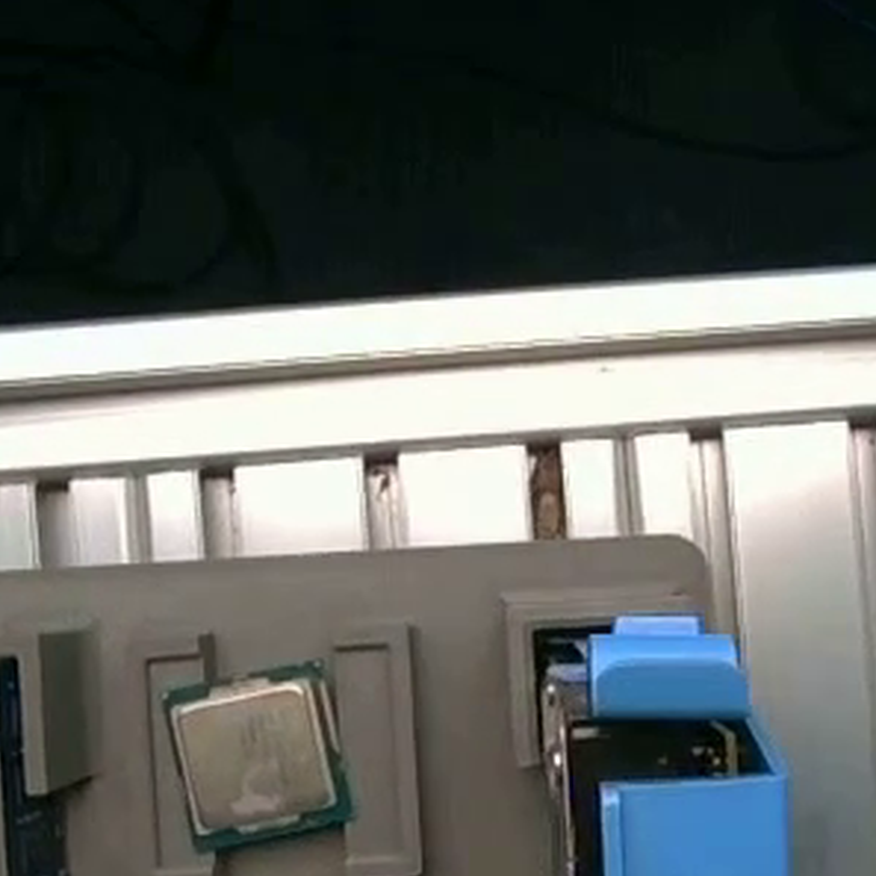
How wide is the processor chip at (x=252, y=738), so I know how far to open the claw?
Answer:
3.6 cm
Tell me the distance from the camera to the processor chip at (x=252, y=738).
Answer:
26.3 cm
